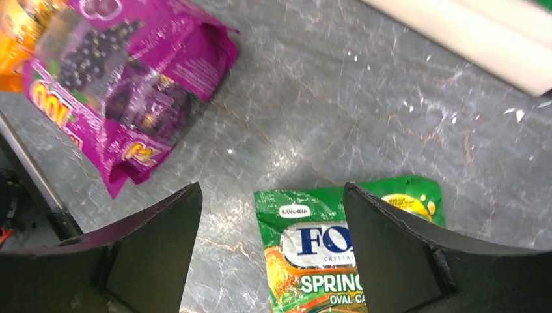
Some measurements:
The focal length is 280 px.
Q: How far ahead of the fingertips is the purple grape bag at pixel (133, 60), measured along the gripper's pointing direction, in metres?
A: 0.098
Q: Is the purple grape bag further left than the gripper is?
A: yes
